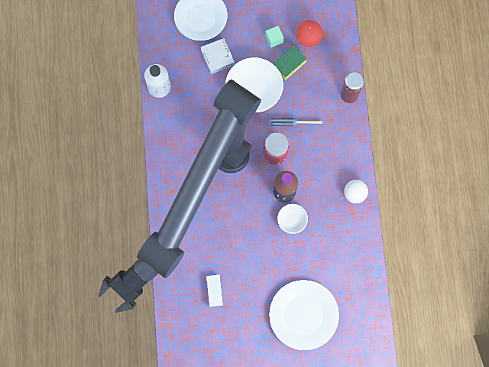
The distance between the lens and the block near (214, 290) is 2.5 m.
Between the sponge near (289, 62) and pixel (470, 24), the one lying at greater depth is pixel (470, 24).
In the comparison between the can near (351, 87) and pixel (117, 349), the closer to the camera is the can near (351, 87).
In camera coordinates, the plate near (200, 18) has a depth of 2.7 m.
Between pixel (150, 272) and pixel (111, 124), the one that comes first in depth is pixel (150, 272).
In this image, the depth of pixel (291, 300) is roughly 2.5 m.
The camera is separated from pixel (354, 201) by 2.6 m.
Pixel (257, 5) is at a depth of 2.7 m.
